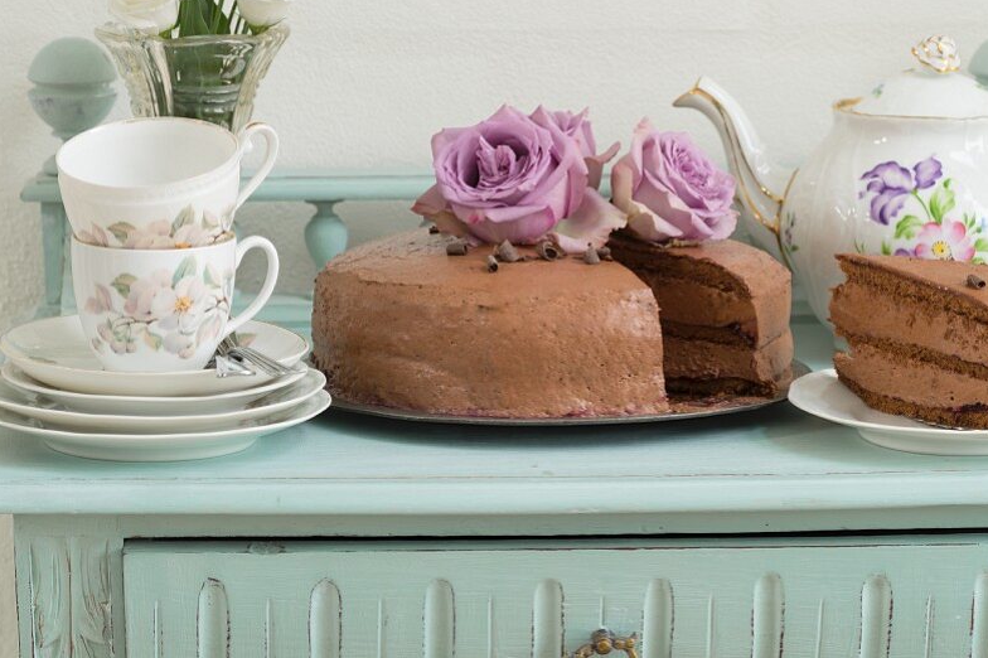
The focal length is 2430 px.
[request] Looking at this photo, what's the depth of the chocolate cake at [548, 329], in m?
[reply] 1.167
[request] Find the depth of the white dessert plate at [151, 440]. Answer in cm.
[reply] 113.3
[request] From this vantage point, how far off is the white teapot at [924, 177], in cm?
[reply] 128.2
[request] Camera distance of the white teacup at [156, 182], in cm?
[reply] 121.0
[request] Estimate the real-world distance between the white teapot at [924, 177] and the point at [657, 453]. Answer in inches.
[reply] 8.8
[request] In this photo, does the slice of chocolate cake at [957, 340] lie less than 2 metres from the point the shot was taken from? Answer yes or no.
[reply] yes
